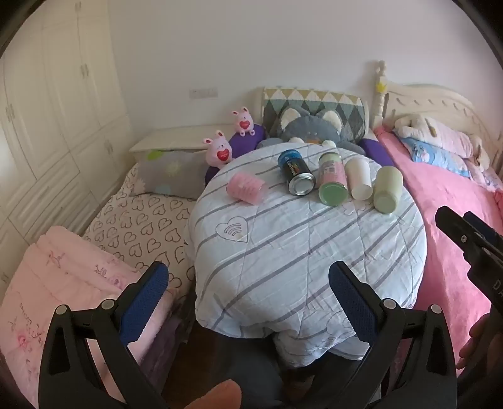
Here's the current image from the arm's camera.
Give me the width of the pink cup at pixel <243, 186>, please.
About 75 millimetres.

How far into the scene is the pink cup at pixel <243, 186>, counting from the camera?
Its depth is about 388 millimetres.

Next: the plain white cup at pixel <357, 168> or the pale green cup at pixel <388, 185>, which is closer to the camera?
The pale green cup sits closer.

